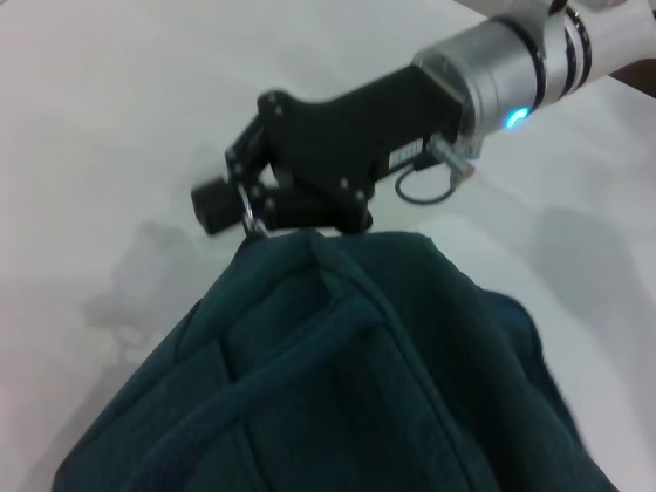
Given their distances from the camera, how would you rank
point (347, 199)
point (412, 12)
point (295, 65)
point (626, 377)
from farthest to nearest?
point (412, 12)
point (295, 65)
point (626, 377)
point (347, 199)

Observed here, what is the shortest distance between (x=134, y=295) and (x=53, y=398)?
74 millimetres

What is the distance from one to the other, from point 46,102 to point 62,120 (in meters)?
0.018

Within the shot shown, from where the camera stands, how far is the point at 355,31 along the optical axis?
653 mm

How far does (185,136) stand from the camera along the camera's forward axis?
49.8cm

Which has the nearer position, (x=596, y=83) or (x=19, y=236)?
(x=19, y=236)

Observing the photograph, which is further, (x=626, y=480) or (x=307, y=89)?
(x=307, y=89)

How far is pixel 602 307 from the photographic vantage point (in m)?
0.535

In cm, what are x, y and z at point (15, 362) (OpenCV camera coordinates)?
(-15.6, 5.8, 36.0)

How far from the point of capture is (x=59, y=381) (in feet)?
1.187

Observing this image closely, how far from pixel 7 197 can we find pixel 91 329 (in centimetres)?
10.0

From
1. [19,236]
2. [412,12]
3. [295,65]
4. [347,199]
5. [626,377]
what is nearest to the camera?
[347,199]

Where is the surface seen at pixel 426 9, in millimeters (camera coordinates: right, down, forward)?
(99, -238, 718)

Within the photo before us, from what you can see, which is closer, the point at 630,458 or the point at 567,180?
the point at 630,458

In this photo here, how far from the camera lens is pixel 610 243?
587mm

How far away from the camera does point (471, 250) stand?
0.527 m

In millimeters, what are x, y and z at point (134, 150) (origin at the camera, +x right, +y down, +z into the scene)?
(-129, -64, 474)

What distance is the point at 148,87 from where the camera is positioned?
1.691 ft

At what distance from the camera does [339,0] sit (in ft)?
2.215

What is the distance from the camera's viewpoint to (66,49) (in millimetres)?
509

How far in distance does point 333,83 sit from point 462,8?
0.230 metres

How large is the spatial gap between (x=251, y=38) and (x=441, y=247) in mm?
240

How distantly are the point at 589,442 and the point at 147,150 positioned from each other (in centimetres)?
34.1
